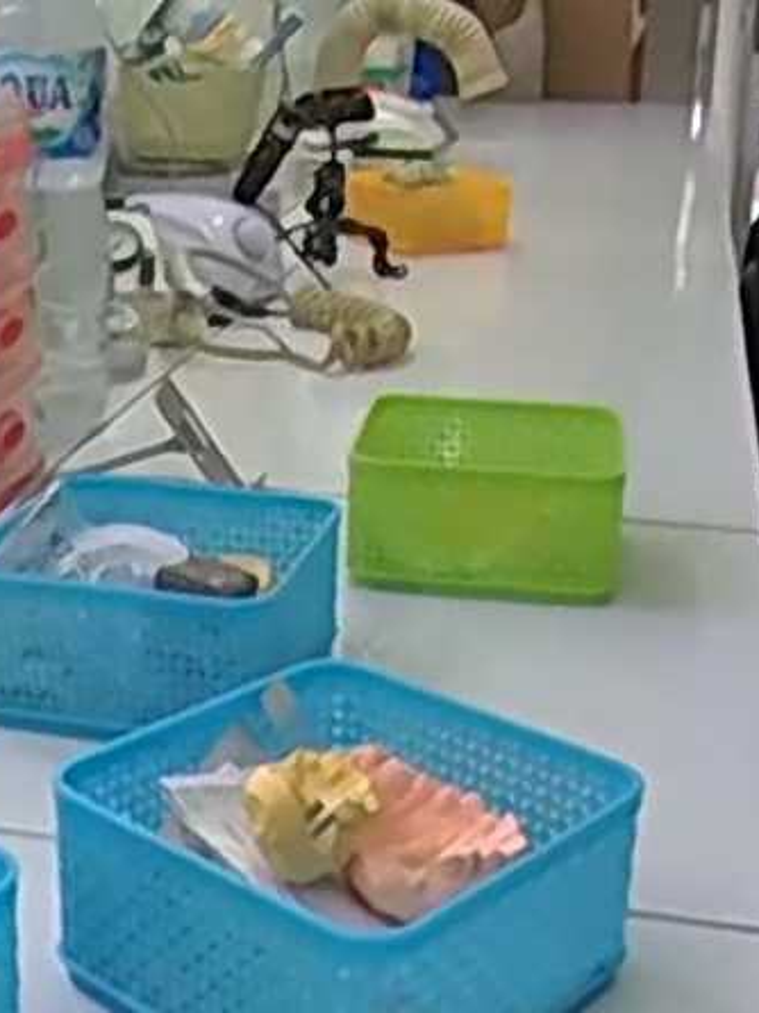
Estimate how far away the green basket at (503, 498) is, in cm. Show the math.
Opposite edges: (346, 496), (624, 496)
Actual size ≈ 13.8 cm
Size in pixels = 624 − 346 = 278 px
Focal length ≈ 1730 px
Depth = focal length × actual size / size in pixels = 1730 × 13.8 / 278 = 85.9 cm
